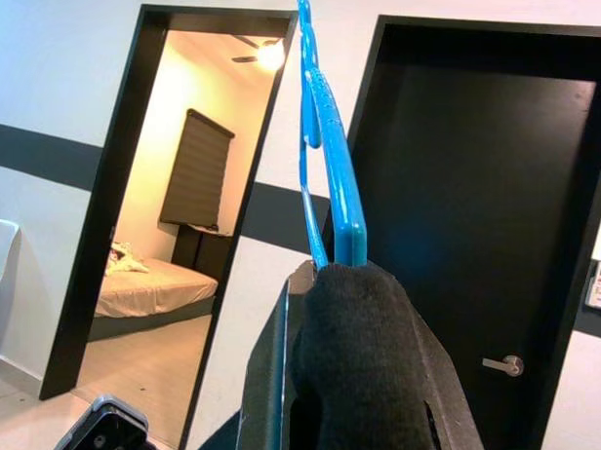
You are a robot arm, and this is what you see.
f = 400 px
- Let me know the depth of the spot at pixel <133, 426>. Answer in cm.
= 25.4
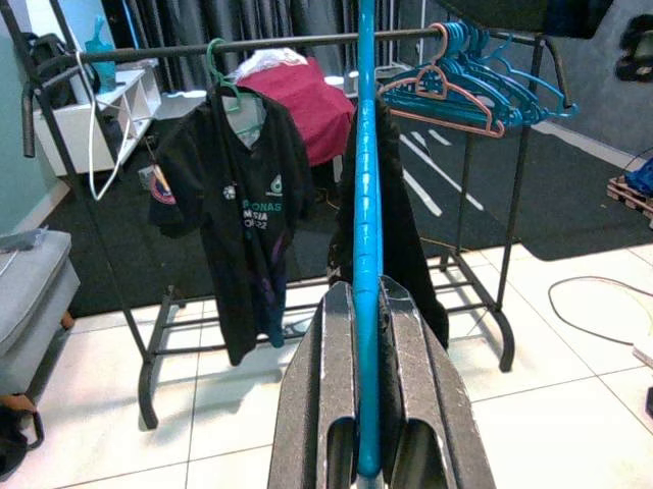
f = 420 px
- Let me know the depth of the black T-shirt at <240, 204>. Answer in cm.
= 93.4
